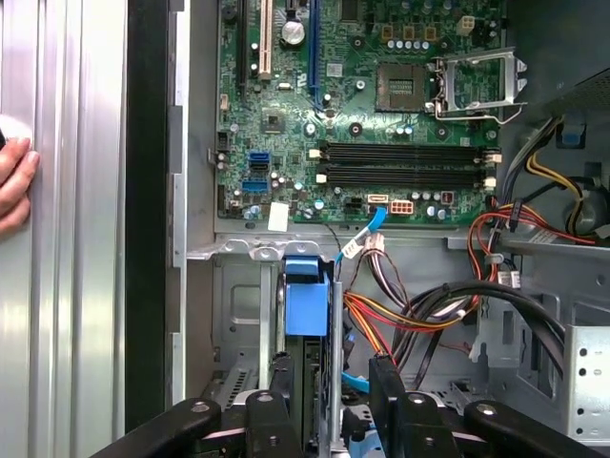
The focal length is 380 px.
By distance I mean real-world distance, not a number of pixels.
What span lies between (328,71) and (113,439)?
390mm

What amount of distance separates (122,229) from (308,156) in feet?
0.60

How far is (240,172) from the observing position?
326 mm

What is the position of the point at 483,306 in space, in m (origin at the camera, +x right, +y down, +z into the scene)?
(0.138, 0.056, 0.289)

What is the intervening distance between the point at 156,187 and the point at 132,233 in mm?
24

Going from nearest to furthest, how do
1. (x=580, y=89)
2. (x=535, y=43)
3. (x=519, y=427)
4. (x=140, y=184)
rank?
(x=519, y=427), (x=140, y=184), (x=580, y=89), (x=535, y=43)

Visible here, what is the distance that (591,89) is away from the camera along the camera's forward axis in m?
0.25

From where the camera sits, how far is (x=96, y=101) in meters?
0.34

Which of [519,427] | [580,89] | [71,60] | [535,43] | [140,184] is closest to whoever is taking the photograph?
[519,427]

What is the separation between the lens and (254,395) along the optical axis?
0.11 m

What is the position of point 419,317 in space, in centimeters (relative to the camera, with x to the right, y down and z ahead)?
(8.7, 6.3, 28.3)

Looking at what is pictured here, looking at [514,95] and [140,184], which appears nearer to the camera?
[140,184]

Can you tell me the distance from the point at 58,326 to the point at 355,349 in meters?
0.28

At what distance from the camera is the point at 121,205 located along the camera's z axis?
1.137 feet

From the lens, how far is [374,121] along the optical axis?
1.069 feet

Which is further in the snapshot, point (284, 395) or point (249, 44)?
point (249, 44)

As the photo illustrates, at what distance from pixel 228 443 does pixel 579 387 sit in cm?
18.1

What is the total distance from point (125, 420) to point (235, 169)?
0.21 metres

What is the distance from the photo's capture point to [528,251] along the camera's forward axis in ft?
0.91

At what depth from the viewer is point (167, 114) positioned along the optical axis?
0.567 feet

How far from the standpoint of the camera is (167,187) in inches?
6.81

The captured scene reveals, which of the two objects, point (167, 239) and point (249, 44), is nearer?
point (167, 239)

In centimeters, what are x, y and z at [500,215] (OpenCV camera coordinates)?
(15.5, -1.5, 29.6)
